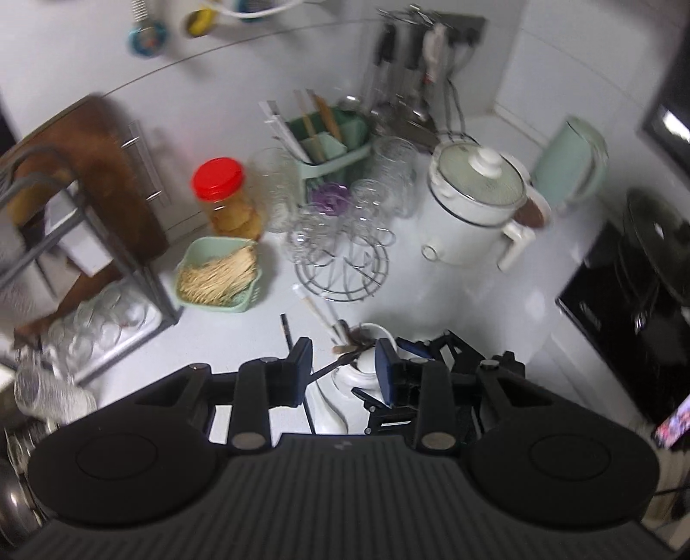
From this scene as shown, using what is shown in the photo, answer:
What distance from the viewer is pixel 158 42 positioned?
0.294 metres

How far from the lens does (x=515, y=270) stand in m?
0.616

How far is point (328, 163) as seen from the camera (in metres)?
0.546

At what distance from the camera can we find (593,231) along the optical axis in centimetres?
70.5

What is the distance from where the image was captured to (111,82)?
30.0 cm

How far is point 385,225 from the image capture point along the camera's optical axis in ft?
2.147

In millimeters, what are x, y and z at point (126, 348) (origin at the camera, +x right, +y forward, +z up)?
(-382, 461, -135)

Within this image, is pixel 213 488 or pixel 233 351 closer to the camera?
pixel 213 488

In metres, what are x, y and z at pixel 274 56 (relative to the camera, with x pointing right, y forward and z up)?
(-0.116, 0.439, 0.356)

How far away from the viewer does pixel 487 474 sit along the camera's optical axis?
1.86 inches

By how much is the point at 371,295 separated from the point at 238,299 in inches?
9.02

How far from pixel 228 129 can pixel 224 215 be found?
154 mm

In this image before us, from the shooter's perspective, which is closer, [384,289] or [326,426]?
[326,426]

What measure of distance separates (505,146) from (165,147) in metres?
0.926

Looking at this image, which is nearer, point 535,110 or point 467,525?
point 467,525

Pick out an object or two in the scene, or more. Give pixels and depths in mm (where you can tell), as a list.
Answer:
- green utensil caddy (332, 142): 562 mm
- red-lidded jar (220, 181): 473 mm
- black cooktop (625, 310)
- dish rack (86, 267): 325 mm
- white cooker (474, 206): 467 mm

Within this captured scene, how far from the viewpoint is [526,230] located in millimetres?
504

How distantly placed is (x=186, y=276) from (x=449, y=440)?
1.737ft
